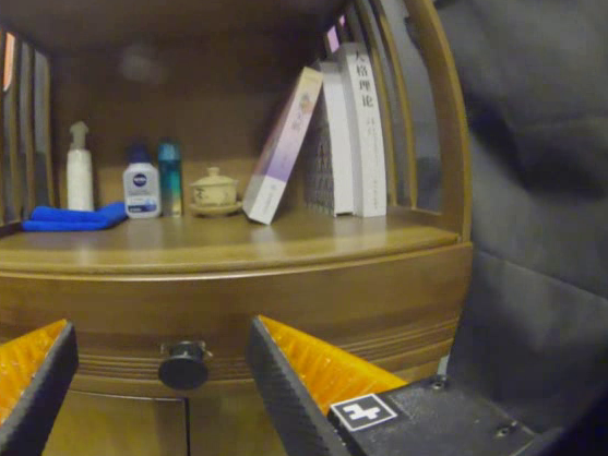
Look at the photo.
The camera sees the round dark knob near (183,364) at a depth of 8.7 inches.
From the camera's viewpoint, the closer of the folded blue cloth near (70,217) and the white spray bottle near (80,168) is the folded blue cloth.
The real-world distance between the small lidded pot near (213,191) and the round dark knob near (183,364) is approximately 14.3 inches.
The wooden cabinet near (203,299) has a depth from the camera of 10.3 inches.
